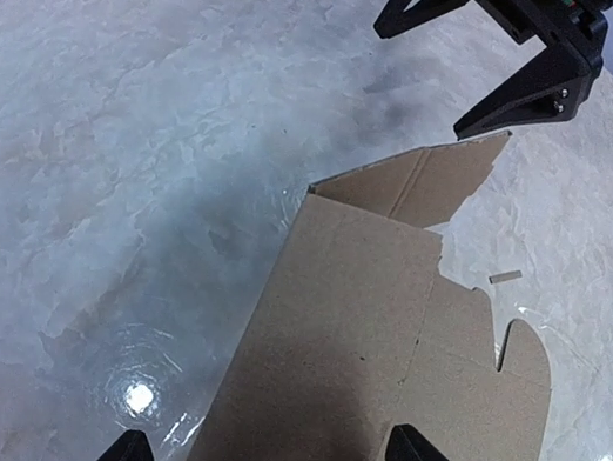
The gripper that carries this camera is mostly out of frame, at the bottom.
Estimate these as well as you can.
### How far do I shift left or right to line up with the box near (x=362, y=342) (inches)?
1.0 inches to the right

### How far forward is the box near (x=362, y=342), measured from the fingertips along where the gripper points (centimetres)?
2.5 centimetres

